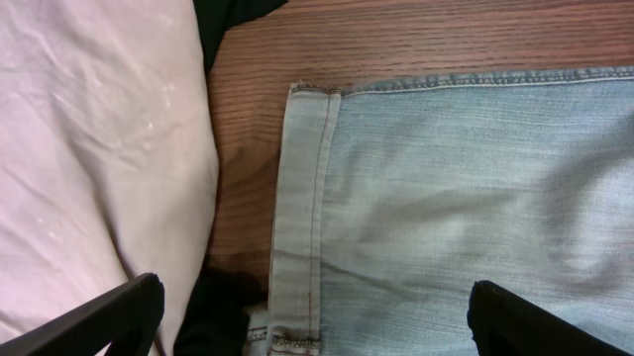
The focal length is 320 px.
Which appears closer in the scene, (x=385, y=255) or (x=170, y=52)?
(x=170, y=52)

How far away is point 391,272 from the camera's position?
9.19 inches

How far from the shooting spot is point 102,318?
0.069 meters

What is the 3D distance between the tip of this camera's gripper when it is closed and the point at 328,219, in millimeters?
139

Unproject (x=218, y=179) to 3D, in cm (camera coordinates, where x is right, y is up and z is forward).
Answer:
(-7.4, 0.0, 23.9)

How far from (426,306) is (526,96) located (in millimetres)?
160

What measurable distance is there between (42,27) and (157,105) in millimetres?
80

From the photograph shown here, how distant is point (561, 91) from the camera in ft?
0.682

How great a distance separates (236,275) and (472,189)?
0.183 m

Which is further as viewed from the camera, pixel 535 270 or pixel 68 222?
pixel 535 270

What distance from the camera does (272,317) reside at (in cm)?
24.6

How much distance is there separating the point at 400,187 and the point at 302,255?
0.087 m

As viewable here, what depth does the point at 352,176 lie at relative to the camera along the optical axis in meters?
0.229

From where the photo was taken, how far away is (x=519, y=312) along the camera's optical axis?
0.241 ft

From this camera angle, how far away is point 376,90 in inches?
8.68

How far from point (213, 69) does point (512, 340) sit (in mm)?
230

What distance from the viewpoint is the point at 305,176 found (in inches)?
9.15

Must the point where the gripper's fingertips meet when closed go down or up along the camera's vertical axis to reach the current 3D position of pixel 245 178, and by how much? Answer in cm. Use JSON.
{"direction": "up", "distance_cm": 3.4}

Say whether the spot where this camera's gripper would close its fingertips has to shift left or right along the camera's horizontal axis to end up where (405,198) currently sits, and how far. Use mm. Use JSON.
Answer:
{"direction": "right", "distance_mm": 63}

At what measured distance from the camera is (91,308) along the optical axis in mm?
70

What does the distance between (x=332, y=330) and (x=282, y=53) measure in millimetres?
207

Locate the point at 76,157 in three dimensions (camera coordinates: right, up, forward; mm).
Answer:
(-151, 13, 199)

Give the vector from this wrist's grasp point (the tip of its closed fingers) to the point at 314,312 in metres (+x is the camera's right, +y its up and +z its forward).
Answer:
(-0.002, -0.068, 0.148)

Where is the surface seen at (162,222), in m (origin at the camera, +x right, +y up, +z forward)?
(-0.104, -0.029, 0.215)
